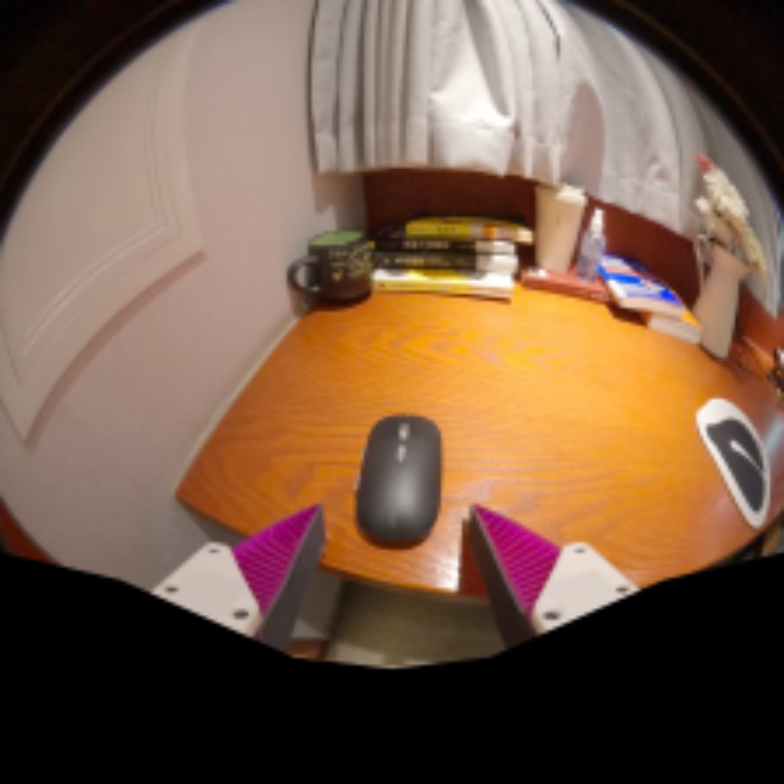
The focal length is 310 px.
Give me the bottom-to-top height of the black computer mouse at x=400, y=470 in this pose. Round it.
I'd say 3 centimeters.
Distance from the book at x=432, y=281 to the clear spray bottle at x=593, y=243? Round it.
Estimated: 29 centimeters.
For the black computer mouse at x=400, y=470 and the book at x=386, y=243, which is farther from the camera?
The book is further.
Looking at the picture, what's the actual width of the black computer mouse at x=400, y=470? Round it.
Somewhere near 5 centimeters.
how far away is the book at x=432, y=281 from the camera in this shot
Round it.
Maybe 43 centimeters.
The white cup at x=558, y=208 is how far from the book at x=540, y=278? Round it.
approx 13 centimeters
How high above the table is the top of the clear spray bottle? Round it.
It reaches 14 centimeters.
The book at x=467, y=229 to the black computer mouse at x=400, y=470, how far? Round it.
That's roughly 40 centimeters.
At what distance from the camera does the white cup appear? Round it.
Somewhere near 37 centimeters.
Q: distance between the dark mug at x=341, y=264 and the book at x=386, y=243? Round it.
That's roughly 12 centimeters.
